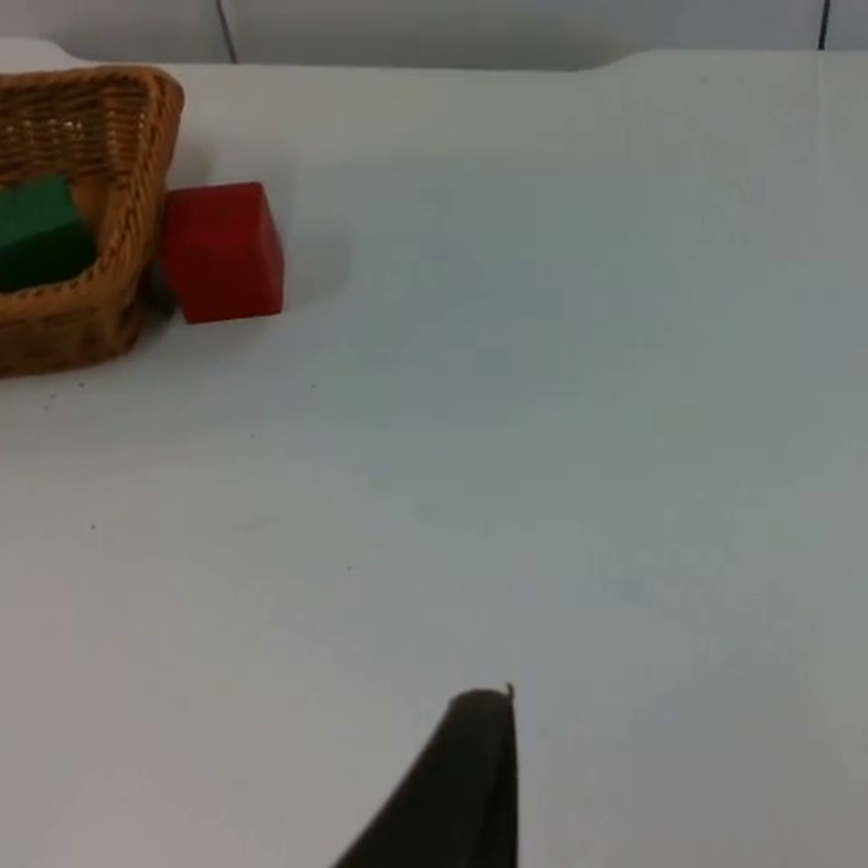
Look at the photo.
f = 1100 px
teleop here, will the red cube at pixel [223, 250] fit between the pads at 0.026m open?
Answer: No
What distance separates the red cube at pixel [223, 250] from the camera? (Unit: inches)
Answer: ~21.3in
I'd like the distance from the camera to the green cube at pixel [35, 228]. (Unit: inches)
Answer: ~20.7in
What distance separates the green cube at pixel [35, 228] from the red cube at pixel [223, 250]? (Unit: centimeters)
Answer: ~8.5cm
